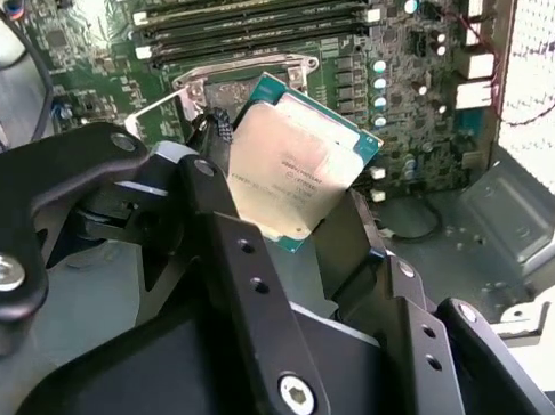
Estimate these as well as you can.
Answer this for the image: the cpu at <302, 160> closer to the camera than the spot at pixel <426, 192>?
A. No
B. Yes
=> B.
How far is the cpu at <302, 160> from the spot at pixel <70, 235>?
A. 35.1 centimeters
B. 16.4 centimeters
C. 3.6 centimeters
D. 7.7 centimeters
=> D.
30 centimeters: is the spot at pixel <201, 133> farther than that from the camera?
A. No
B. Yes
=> A.
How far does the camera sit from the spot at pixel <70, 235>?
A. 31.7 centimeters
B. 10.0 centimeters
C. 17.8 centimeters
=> B.
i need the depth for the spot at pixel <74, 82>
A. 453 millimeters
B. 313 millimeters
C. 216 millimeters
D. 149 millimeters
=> B.
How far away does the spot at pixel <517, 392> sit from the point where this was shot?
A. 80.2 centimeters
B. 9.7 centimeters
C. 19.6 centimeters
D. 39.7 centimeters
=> B.
